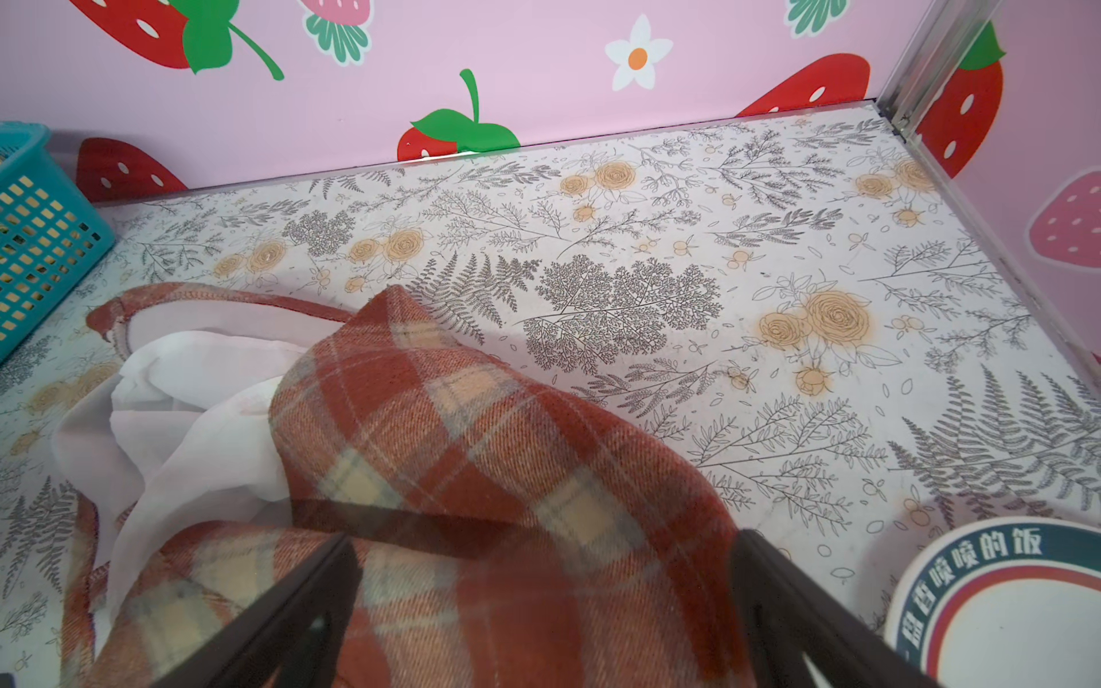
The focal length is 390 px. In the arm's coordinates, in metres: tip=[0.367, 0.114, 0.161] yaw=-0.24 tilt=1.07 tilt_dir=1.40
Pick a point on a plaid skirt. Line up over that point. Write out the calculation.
Plaid skirt: at (476, 476)
Spot straight below the gripper: (576, 589)
Offset right in the image: about -0.042 m
Offset up in the image: about 0.041 m
Image right, in the arm's axes = (cos(yaw), sin(yaw)) = (cos(-0.24), sin(-0.24)) = (0.971, -0.238)
Image up, in the arm's axes = (-sin(yaw), cos(yaw)) = (0.238, 0.971)
Move = offset right * image right + offset up * image up = -0.042 * (0.971, -0.238) + 0.041 * (0.238, 0.971) = (-0.031, 0.050) m
Target = tip + move = (0.367, 0.114) + (-0.031, 0.050) = (0.336, 0.164) m
Distance to move = sqrt((-0.031)^2 + 0.050^2) = 0.059 m
Already lined up (within 0.02 m)? 0.059 >= 0.02, so no
